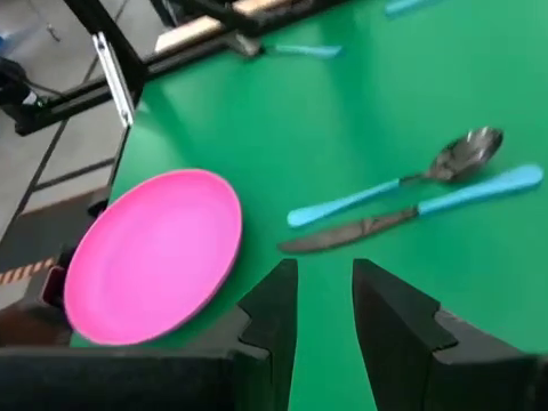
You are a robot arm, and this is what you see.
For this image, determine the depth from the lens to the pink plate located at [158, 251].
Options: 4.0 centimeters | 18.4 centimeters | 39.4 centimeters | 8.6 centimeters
39.4 centimeters
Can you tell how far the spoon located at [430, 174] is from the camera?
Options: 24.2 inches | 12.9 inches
12.9 inches
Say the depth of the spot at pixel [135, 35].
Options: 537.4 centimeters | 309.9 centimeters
309.9 centimeters
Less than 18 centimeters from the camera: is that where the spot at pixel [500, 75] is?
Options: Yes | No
No
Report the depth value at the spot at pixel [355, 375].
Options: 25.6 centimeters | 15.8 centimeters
25.6 centimeters
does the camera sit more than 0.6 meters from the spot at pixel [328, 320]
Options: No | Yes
No
